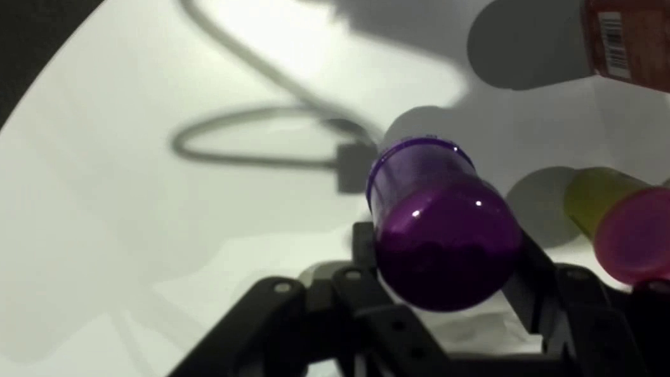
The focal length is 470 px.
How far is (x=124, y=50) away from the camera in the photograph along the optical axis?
24.1 cm

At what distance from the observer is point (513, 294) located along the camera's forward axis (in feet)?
0.488

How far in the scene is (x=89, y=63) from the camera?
24.4 centimetres

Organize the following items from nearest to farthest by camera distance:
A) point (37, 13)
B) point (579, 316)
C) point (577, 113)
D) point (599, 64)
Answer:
point (579, 316)
point (599, 64)
point (577, 113)
point (37, 13)

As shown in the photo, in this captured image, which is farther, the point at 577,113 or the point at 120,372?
the point at 120,372

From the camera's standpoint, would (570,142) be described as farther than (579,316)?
Yes

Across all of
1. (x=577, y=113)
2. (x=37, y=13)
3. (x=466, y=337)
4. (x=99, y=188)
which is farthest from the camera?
(x=37, y=13)

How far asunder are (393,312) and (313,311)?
0.024m

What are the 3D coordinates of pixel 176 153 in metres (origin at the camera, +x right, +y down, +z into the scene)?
(-0.087, -0.019, 0.261)

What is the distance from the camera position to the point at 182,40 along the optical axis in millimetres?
238

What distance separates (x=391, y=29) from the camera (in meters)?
0.233

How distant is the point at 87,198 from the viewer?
0.899 feet

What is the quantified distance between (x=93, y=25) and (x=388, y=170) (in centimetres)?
17.3

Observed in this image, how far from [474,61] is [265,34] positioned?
0.107 m

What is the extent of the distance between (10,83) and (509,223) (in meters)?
1.336

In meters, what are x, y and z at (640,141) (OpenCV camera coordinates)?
(0.170, -0.026, 0.252)

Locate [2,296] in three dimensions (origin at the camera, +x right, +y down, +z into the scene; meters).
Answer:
(-0.209, 0.068, 0.302)

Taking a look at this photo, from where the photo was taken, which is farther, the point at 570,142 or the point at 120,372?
the point at 120,372

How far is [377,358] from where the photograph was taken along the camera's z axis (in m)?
0.090

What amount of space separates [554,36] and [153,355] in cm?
31.0

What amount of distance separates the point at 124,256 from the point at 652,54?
0.290 meters

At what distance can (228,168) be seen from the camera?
0.865ft

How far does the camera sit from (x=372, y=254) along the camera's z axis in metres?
0.139
